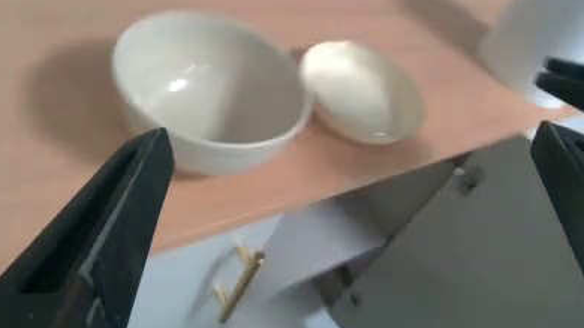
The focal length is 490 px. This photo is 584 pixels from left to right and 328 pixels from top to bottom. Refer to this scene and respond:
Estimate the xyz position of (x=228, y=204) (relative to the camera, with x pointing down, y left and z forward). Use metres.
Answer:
(0.030, 0.046, 0.367)

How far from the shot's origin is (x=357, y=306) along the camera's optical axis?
103.9cm

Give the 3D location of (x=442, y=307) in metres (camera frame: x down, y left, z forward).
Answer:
(0.259, -0.272, 0.864)

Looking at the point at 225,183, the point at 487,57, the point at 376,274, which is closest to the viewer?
the point at 225,183

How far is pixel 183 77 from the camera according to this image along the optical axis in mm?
410

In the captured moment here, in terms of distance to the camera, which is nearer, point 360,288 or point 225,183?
point 225,183

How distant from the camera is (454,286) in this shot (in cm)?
83.0

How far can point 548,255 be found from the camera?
685mm

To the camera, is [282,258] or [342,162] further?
[282,258]

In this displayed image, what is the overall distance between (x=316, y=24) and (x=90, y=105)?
29.0 cm

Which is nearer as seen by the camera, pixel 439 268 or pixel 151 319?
pixel 151 319

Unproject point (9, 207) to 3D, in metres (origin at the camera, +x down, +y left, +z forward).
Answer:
(0.026, 0.170, 0.304)

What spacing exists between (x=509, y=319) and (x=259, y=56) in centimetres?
62.4

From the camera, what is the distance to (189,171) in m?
0.370

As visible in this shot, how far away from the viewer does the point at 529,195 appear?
2.222ft

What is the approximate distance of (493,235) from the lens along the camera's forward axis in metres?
0.745

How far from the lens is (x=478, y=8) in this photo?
2.528 feet

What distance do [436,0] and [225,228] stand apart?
547mm

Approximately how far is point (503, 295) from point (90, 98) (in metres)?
0.678

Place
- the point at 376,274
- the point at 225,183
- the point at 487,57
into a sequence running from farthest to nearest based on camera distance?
1. the point at 376,274
2. the point at 487,57
3. the point at 225,183

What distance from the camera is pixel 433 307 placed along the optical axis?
88.2 centimetres

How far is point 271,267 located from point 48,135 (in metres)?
0.491

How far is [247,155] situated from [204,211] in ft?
0.194
